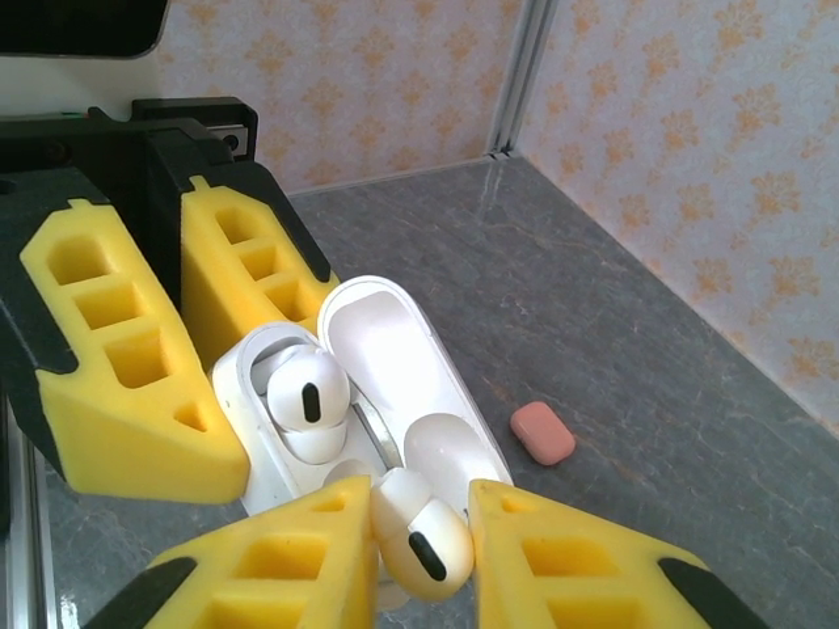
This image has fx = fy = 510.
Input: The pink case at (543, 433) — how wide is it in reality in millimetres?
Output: 60 mm.
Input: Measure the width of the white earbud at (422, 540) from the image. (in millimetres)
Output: 14 mm.
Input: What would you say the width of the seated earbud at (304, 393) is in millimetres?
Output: 15 mm.
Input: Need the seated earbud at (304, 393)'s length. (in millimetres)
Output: 22 mm.
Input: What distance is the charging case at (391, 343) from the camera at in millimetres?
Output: 105 mm.
